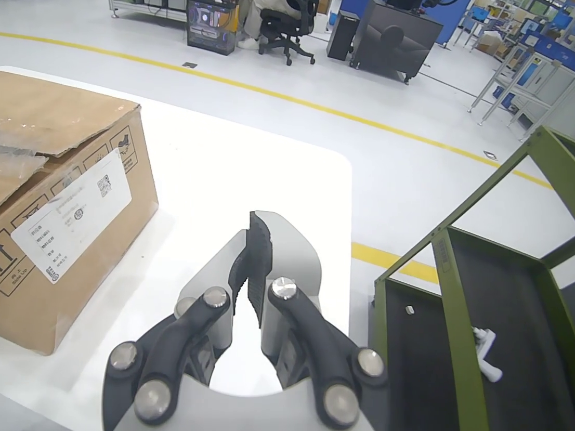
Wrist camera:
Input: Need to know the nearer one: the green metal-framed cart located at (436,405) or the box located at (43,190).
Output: the box
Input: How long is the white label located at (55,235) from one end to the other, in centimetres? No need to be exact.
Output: about 12 centimetres
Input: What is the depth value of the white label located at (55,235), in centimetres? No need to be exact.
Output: about 22 centimetres
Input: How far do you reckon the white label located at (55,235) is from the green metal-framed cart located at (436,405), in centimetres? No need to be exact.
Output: about 105 centimetres
